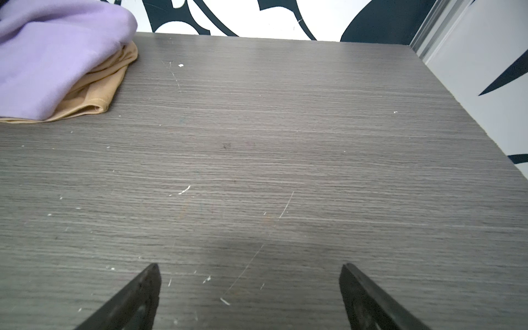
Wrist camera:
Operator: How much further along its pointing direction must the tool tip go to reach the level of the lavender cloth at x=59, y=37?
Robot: About 205mm along the axis.
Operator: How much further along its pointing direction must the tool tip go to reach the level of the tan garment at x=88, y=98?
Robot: About 174mm along the axis.
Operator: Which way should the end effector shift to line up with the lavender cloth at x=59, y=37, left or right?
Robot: My answer: left.
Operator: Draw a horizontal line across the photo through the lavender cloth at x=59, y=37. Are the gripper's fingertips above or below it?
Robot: The gripper's fingertips appear below the lavender cloth at x=59, y=37 in the photo.
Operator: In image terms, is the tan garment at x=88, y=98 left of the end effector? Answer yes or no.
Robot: yes
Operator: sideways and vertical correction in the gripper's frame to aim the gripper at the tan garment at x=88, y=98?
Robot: Move 194mm to the left and 57mm up.
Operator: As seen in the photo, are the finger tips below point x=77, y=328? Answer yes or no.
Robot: No.
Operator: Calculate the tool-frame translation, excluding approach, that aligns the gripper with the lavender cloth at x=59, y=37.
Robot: You'd move 229mm to the left and 119mm up.
